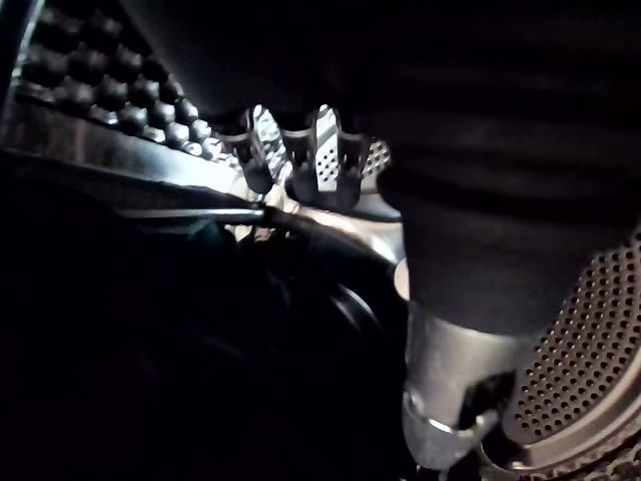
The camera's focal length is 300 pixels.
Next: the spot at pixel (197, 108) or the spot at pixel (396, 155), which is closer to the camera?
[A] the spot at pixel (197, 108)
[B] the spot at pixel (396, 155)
[B]
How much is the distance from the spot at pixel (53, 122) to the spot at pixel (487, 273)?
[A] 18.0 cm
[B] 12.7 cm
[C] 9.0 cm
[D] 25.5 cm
[A]
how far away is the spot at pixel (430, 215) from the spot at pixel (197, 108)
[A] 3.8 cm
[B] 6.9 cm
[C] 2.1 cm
[B]
